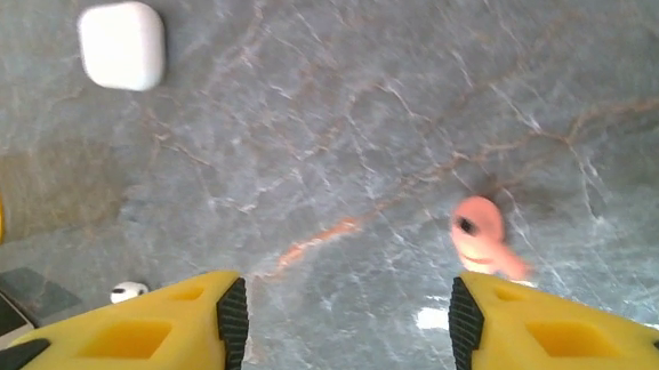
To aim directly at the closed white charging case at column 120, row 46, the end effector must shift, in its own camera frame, up.
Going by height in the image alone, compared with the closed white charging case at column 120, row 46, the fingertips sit lower.
